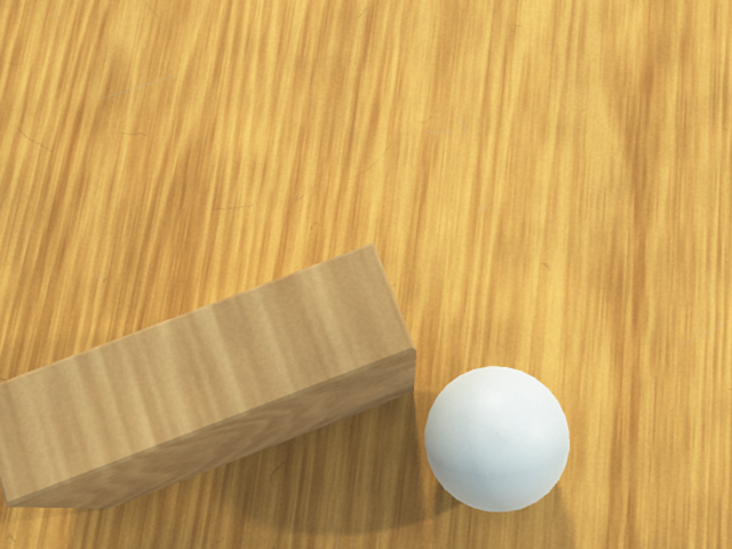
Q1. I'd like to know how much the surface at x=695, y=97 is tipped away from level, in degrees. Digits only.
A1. 0

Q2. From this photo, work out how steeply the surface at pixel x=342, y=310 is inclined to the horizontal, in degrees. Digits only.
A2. 0

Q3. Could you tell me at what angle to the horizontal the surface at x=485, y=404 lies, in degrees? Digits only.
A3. 25

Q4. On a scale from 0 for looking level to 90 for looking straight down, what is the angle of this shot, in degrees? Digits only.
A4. 75

